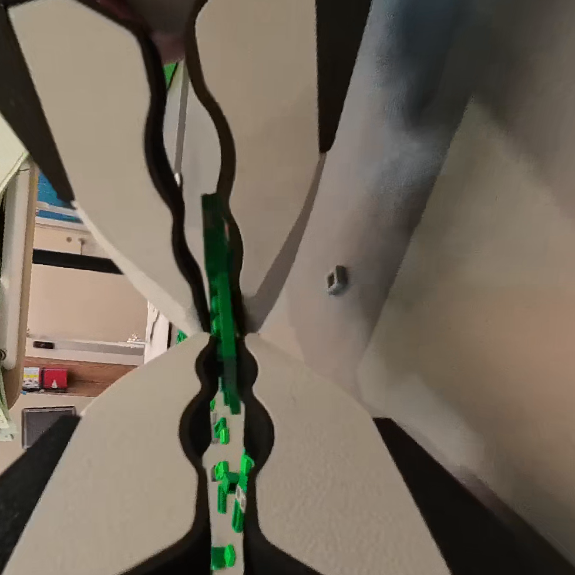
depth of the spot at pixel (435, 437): 0.118 m
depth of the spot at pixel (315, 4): 0.115 m
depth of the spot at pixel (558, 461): 0.090 m
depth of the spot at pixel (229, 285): 0.136 m
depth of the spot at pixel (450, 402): 0.116 m
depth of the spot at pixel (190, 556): 0.062 m
